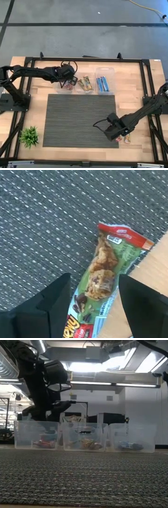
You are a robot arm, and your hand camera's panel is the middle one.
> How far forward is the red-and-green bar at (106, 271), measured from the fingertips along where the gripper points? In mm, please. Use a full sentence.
Along the gripper's pointing direction, the red-and-green bar at (106, 271) lies ahead of the fingertips by 10 millimeters.
